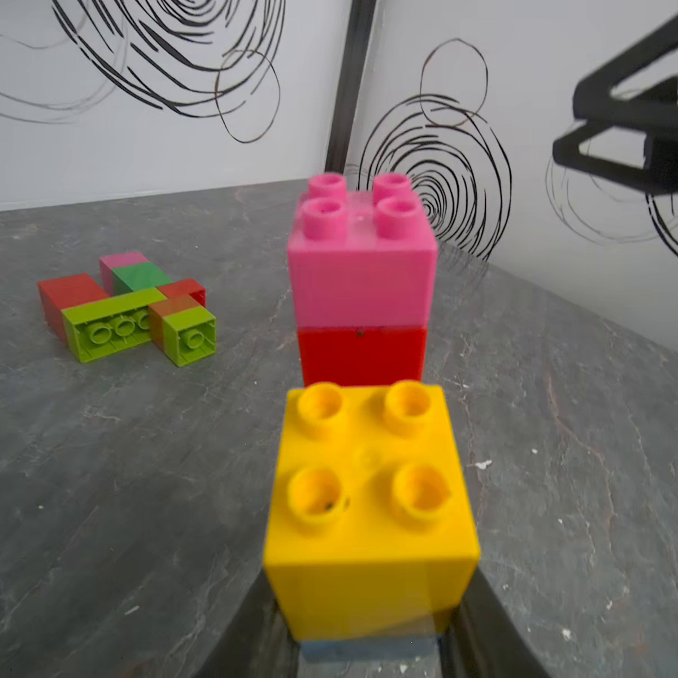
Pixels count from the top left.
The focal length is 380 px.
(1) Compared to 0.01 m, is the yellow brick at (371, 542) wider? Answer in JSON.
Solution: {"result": true}
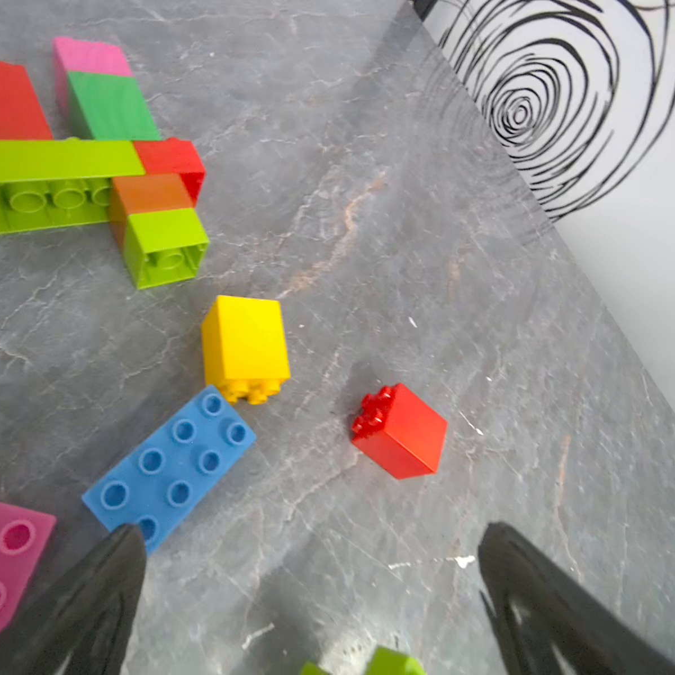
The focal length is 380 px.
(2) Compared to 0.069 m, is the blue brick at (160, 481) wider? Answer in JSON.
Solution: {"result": false}
